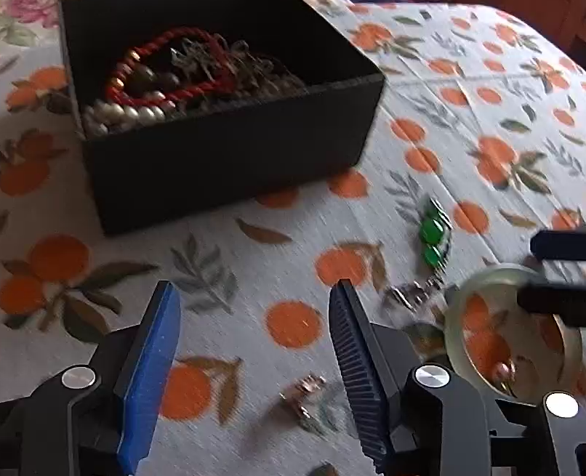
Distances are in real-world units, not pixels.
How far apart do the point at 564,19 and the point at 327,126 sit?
1.323 m

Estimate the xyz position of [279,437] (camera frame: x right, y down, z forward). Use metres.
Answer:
(-0.003, 0.069, 0.143)

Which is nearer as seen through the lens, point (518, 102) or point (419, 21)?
point (518, 102)

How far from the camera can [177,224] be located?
0.188 meters

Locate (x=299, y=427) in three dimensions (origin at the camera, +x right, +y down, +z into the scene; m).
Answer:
(0.003, 0.066, 0.146)

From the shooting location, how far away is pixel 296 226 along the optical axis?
0.648ft

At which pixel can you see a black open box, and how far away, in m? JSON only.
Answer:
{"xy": [228, 123], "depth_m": 0.156}

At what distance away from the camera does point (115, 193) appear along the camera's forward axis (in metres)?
0.158

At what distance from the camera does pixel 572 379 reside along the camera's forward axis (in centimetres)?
16.6

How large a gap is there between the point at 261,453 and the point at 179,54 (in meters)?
0.206

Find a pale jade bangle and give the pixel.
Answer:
[475,285]

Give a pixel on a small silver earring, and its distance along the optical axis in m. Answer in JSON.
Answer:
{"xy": [304, 392], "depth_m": 0.154}

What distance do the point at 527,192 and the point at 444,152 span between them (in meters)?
0.056

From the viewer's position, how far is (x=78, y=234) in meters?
0.176

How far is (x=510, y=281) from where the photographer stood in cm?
19.6

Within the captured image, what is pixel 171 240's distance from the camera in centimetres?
18.3

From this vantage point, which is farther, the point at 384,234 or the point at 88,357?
the point at 384,234

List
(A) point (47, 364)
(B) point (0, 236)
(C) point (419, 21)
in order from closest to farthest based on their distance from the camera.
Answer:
(A) point (47, 364) → (B) point (0, 236) → (C) point (419, 21)

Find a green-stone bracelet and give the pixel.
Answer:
(432, 235)

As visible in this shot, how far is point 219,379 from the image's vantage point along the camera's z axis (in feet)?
0.499

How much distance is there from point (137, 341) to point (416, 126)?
21.4 cm
